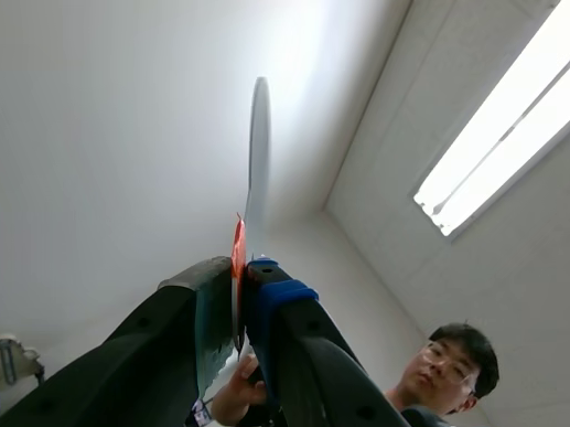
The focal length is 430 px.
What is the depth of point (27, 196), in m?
1.412
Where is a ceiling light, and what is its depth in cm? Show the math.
Pixel: (501, 138)
Edges: (498, 84), (551, 138)
Size in the image = √((551 − 498)² + (138 − 84)²) = 76 px
Physical size ≈ 25.3 cm
Depth = focal length × physical size / size in the image = 430 × 25.3 / 76 = 143.1 cm
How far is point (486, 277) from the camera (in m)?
2.003
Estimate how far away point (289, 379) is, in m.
0.092
